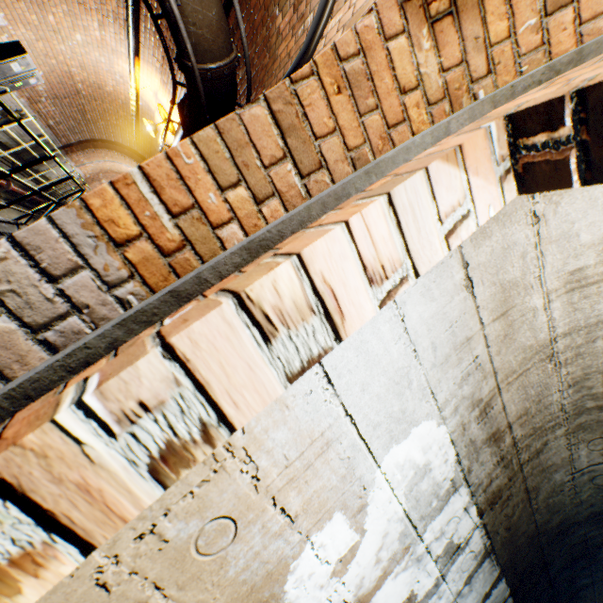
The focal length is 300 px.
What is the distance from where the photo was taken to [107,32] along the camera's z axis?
599 centimetres

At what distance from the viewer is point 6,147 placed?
9453 millimetres

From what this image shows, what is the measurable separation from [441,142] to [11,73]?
9.73 metres

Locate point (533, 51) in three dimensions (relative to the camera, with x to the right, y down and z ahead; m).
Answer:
(0.78, -0.84, 1.02)

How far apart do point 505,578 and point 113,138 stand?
15.7 m

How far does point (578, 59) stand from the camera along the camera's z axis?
2.97ft

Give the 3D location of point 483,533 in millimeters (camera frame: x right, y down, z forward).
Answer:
(939, 1196, 1553)

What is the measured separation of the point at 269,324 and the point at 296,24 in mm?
3171

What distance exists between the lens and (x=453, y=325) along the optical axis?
115 cm

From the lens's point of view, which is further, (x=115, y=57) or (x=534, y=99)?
(x=115, y=57)

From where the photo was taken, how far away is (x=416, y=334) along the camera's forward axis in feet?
3.53

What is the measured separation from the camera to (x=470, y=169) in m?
0.62

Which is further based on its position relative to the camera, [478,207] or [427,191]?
[478,207]

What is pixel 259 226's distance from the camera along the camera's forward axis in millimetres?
862

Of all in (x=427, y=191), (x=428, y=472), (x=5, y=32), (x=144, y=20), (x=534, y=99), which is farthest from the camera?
(x=5, y=32)

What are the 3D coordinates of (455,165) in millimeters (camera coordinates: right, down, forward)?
(303, -268, 594)

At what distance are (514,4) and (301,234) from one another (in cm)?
108

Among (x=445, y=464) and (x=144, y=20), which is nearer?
(x=445, y=464)

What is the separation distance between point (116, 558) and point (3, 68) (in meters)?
9.59

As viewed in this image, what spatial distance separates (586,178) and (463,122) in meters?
0.46

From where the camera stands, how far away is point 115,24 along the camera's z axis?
5.69 m

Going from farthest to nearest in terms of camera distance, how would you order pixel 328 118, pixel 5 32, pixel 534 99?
pixel 5 32 → pixel 328 118 → pixel 534 99

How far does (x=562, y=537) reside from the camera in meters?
1.98
